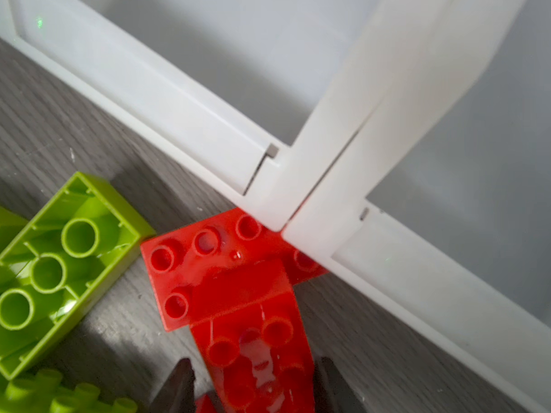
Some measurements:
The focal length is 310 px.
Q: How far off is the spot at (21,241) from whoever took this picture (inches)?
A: roughly 4 in
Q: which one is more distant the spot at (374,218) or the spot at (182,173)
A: the spot at (182,173)
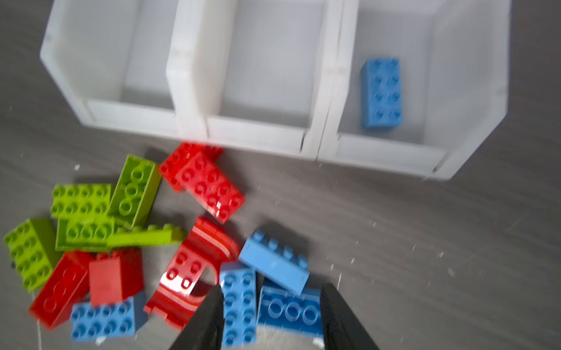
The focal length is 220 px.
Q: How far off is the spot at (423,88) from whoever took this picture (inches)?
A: roughly 9 in
